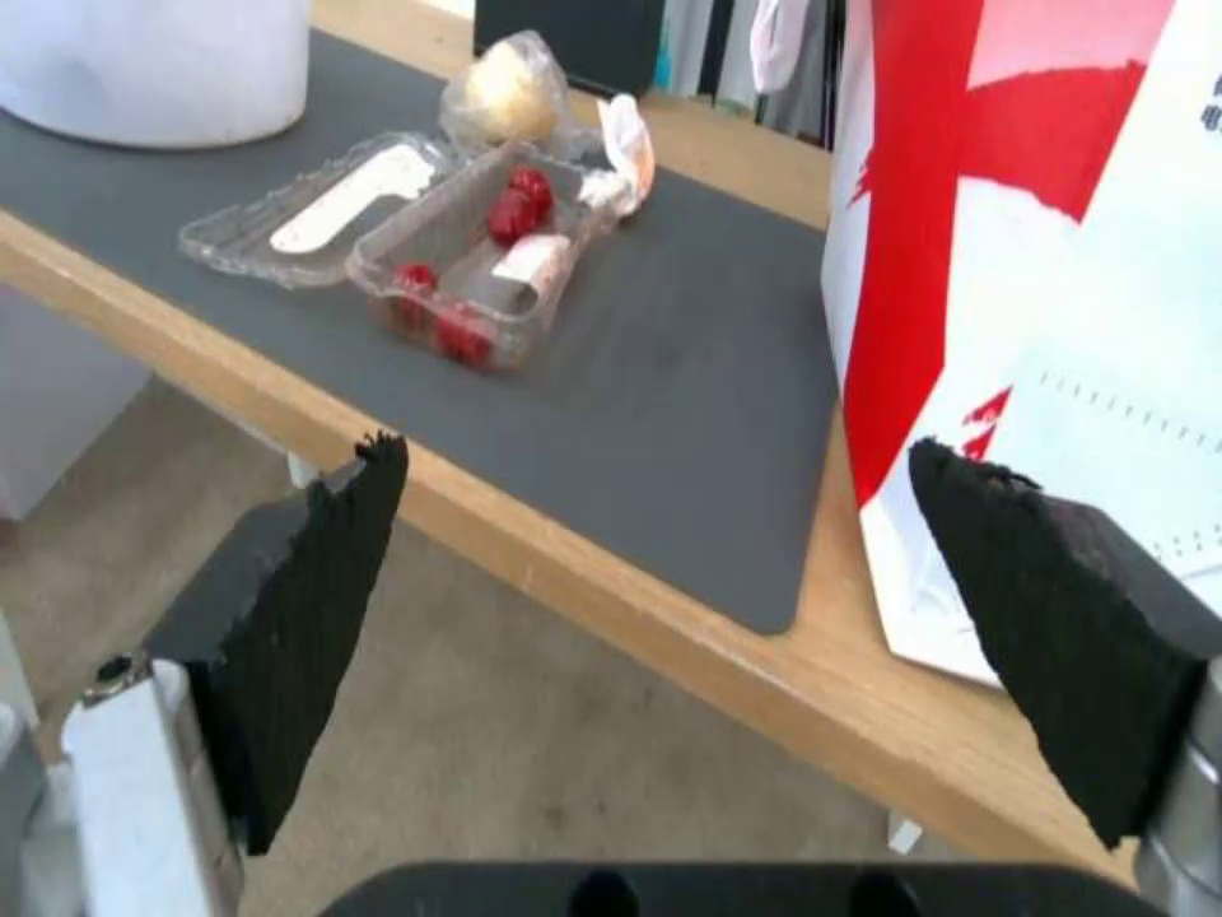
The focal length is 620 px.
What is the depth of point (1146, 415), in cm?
19.2
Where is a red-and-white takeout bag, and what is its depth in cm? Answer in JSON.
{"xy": [1044, 255], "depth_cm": 18.6}
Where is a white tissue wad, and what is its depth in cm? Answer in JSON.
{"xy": [626, 144], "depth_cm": 50.2}
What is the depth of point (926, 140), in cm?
21.9
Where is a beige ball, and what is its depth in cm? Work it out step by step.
Location: (507, 87)
Edges: (441, 96), (568, 86)
Apparent size = sqrt((568 - 441)^2 + (96 - 86)^2) = 127 px
Real size: about 10.7 cm
Depth = focal length * real size / apparent size = 620 * 10.7 / 127 = 52.2 cm
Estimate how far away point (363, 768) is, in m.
0.976
